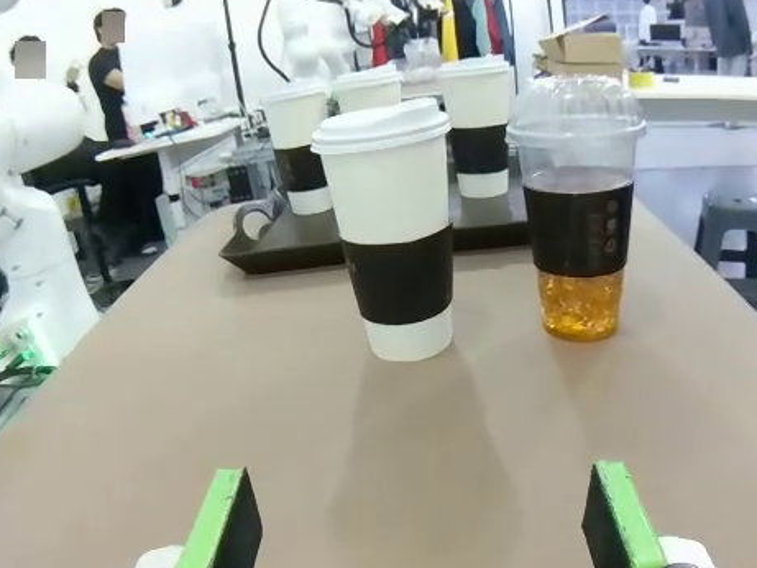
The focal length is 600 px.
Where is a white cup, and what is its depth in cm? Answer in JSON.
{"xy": [383, 155], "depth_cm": 33.6}
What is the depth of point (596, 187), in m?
0.35
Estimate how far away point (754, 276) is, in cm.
215.8
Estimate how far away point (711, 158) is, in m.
4.33
